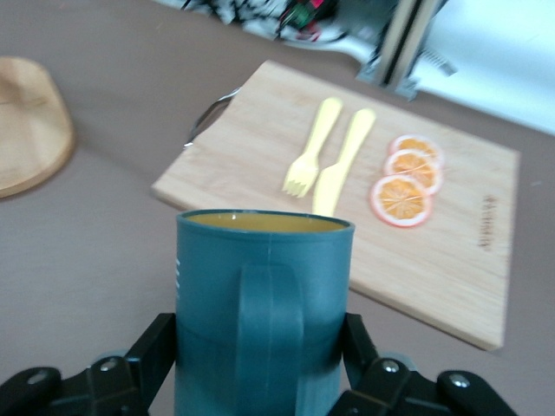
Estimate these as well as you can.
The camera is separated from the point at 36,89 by 386 millimeters.
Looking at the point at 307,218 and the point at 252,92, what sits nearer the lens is the point at 307,218.
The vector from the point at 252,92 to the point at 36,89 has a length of 250 millimeters.
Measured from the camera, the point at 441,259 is 300 millimeters away.
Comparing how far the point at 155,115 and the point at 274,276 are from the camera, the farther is the point at 155,115.
